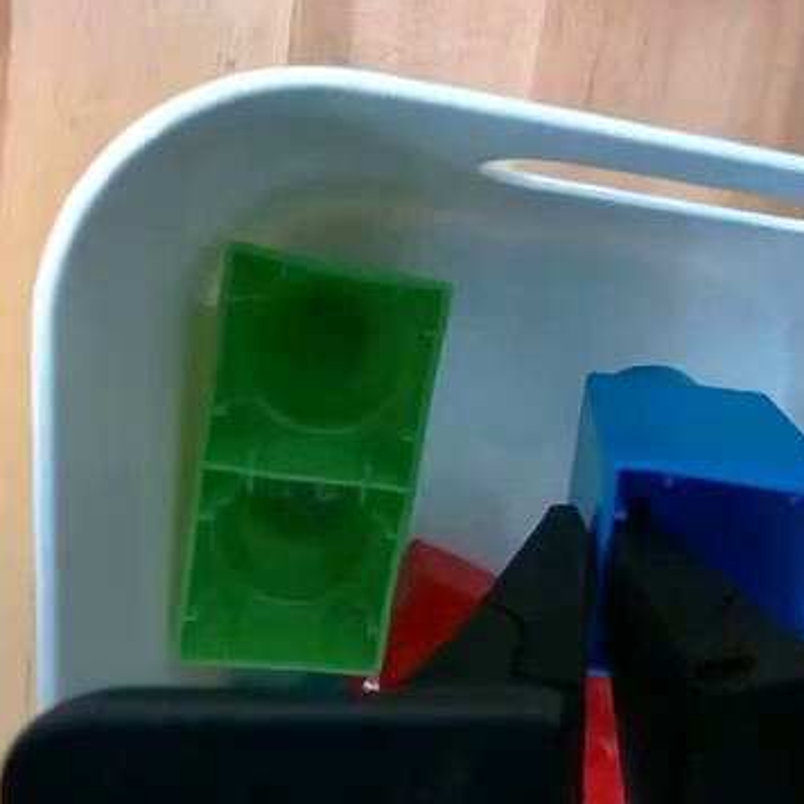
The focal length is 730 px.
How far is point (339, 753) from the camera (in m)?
0.036
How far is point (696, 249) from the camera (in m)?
0.158
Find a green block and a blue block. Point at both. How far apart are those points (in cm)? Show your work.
Green block: at (308, 479), depth ≈ 10.5 cm
Blue block: at (714, 500), depth ≈ 10.2 cm
Difference in the image plane ≈ 5.7 cm
Depth difference = 10.5 - 10.2 = 0.3 cm
Total distance = √(difference in the image plane² + depth difference²) = √(5.7² + 0.3²) = 5.7 cm
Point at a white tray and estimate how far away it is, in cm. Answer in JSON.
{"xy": [77, 330], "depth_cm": 6.7}
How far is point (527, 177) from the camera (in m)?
0.143
